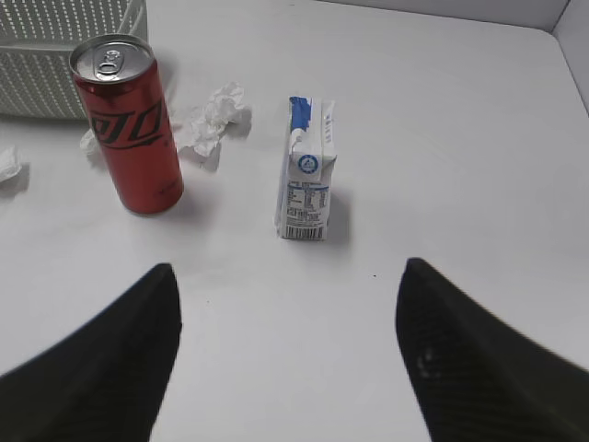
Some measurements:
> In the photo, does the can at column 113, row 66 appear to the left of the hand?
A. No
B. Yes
B
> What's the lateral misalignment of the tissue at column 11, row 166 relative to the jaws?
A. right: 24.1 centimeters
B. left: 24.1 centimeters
B
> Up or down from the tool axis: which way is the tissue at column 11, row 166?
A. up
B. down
B
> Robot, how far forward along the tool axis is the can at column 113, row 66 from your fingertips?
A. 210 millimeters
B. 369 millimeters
A
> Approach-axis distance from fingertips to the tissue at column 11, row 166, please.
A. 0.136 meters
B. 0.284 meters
B
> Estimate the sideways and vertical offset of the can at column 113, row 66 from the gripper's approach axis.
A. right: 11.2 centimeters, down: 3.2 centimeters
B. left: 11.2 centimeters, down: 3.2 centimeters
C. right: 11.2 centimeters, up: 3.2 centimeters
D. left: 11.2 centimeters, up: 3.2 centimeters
D
